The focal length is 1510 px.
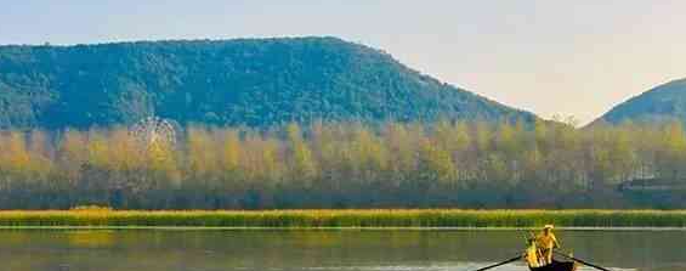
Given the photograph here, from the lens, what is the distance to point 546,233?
44.5 m

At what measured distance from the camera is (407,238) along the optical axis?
75159 millimetres

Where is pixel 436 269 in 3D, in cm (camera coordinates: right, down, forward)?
(305, 436, 4934)

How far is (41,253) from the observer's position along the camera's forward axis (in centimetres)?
6070

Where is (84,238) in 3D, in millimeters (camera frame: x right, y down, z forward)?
(-13313, 5313, 77765)

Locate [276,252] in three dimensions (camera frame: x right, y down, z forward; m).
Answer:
(-2.70, 4.72, 61.12)

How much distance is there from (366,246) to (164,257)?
40.1 feet

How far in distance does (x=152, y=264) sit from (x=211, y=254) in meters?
7.03

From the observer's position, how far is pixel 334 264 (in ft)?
169

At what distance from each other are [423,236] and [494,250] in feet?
53.1

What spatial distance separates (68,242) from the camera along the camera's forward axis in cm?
7233

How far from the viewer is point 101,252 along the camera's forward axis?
202 ft

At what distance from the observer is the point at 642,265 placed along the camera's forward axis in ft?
167

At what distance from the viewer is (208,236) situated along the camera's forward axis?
78897mm

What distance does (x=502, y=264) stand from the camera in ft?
154
